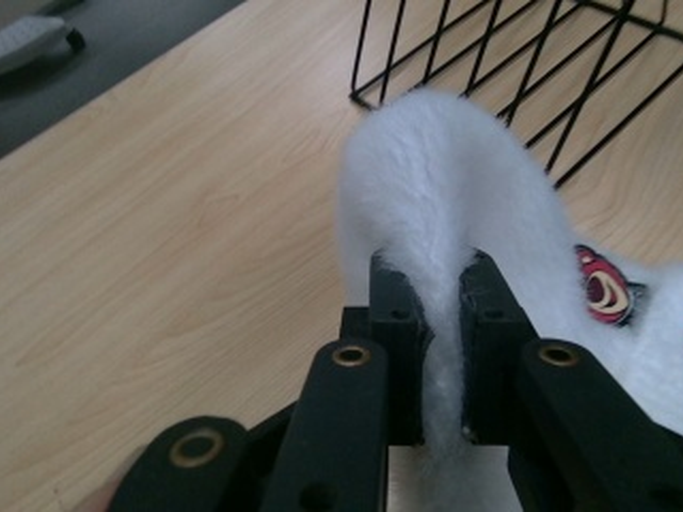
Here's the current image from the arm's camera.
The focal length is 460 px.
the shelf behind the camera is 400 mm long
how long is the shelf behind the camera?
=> 400 mm
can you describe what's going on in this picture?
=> a black gripper is pinching a soft, fluffy white item with a small red and black patch on it. it's over a light wooden table, with a black wire basket sitting just behind. a bit of dark floor shows in the top left corner.
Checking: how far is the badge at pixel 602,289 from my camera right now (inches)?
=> 8.4 in
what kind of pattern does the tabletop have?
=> light wood grain
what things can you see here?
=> a fluffy white item, a black wire basket, a black gripper, a table
